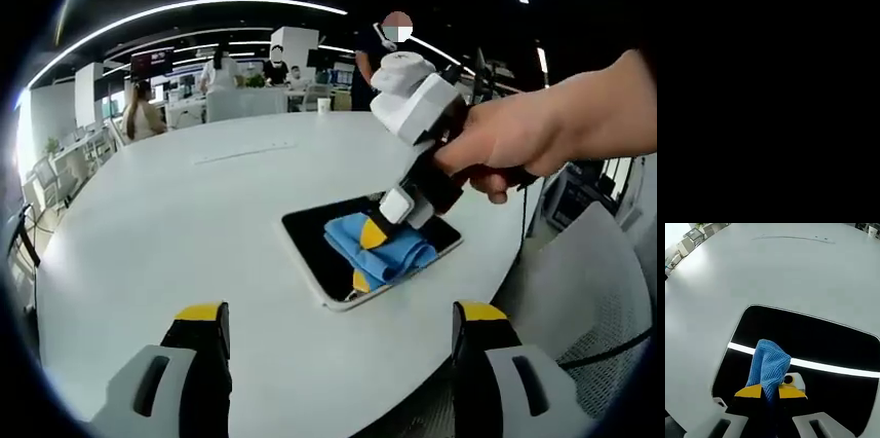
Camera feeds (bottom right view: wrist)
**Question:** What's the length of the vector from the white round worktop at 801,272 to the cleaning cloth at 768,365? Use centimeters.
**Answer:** 19 centimeters.

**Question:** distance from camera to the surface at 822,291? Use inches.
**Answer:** 7 inches.

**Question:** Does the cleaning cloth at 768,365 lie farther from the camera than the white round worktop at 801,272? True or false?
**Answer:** False.

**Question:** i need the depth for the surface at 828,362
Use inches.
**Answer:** 5 inches.

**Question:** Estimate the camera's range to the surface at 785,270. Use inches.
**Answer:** 8 inches.

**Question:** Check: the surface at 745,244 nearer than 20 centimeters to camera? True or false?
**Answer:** False.

